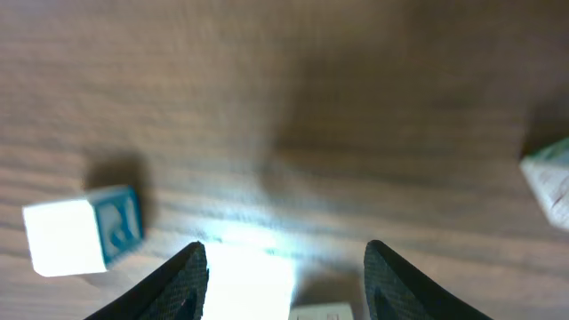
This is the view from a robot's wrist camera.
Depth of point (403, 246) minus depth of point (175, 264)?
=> Point (403, 246) is farther by 5.4 cm.
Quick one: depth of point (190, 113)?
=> Looks like 13.8 cm.
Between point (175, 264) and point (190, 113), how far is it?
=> Estimated: 8.0 cm.
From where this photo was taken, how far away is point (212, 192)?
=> Depth: 14.0 cm.
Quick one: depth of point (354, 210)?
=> Around 13.4 cm.
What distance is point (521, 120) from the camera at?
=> Depth: 12.3 cm.
